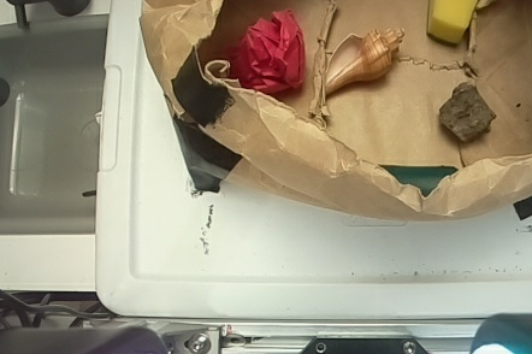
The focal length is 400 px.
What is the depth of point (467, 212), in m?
0.167
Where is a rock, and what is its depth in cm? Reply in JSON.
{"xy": [466, 112], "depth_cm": 26.8}
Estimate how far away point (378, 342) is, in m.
0.279
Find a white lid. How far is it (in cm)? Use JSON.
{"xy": [364, 267], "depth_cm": 29.0}
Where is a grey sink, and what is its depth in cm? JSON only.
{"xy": [15, 146], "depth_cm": 36.3}
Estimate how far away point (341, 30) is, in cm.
30.0
